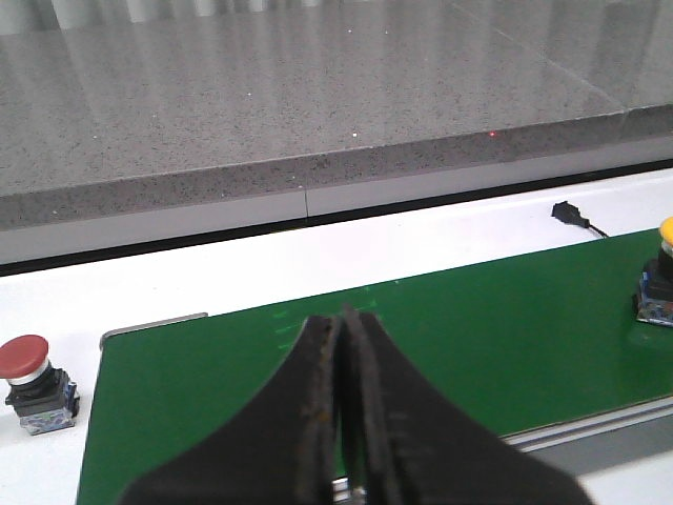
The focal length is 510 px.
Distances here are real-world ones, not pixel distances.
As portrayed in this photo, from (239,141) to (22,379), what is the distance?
316 millimetres

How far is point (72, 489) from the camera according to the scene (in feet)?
1.210

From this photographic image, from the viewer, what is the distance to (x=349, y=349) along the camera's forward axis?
0.108 metres

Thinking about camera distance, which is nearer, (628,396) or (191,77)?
(628,396)

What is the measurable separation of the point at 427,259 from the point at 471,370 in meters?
0.213

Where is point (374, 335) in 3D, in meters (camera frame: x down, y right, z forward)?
(0.022, 0.008, 0.105)

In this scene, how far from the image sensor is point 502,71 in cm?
70.8

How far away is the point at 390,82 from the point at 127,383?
1.662 ft

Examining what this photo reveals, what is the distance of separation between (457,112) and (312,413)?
0.582 m

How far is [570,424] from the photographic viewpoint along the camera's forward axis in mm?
313

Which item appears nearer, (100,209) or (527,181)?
(100,209)

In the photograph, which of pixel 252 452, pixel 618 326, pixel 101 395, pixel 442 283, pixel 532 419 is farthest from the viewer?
pixel 442 283

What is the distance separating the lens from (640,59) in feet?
2.357

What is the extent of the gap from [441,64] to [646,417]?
21.67 inches

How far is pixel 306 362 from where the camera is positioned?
9.2cm

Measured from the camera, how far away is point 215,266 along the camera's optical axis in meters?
0.557

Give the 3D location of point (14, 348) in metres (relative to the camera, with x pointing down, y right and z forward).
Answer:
(0.087, -0.235, 0.378)

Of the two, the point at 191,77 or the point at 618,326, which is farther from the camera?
the point at 191,77

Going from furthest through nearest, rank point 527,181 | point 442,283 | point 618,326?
point 527,181, point 442,283, point 618,326

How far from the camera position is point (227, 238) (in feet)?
1.977

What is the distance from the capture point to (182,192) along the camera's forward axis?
0.546 m

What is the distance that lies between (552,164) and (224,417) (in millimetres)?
501

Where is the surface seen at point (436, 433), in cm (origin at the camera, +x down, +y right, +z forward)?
(2.7, 1.3, 6.8)
